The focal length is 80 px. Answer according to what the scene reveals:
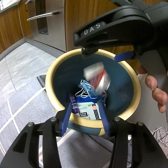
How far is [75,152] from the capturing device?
11.5 cm

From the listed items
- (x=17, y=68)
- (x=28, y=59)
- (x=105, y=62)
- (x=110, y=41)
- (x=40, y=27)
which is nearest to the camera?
(x=110, y=41)

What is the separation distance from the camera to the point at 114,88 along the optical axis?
316 millimetres

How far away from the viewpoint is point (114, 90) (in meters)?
0.317

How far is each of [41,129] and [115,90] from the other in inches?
11.89

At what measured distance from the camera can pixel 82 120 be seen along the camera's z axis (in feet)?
0.424

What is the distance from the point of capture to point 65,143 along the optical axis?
0.416 ft

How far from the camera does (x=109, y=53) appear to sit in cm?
26.5

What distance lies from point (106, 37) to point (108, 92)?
312 mm

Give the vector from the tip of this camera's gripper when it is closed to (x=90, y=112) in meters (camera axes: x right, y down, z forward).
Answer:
(0.025, 0.081, 0.179)

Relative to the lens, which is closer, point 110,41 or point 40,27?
point 110,41

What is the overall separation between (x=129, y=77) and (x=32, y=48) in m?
1.089

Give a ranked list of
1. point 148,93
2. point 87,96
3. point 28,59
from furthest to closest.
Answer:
point 28,59 → point 87,96 → point 148,93

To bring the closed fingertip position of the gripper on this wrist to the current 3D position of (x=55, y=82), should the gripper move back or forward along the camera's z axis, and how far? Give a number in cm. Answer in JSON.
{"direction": "forward", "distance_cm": 7.1}

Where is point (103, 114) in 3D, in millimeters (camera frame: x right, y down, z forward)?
(24, 38, 91)

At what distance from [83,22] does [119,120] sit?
15.18 inches

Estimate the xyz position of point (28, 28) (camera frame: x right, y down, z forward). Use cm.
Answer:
(-68.2, -68.2, 60.8)

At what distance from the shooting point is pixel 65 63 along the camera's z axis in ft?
0.820

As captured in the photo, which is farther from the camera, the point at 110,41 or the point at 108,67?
the point at 108,67

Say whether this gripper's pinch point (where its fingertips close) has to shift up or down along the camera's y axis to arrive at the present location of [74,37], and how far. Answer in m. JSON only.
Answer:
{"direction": "up", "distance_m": 0.089}

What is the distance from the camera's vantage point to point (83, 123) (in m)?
0.126

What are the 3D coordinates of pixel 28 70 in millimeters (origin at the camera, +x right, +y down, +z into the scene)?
(-476, -114, 556)

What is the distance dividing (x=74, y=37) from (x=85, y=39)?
0.014 metres

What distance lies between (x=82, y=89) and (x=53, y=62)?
19.2 centimetres

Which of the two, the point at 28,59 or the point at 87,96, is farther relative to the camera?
the point at 28,59

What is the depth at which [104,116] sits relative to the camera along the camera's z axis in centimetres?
8.7

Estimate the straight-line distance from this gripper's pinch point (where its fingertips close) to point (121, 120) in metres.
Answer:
0.071
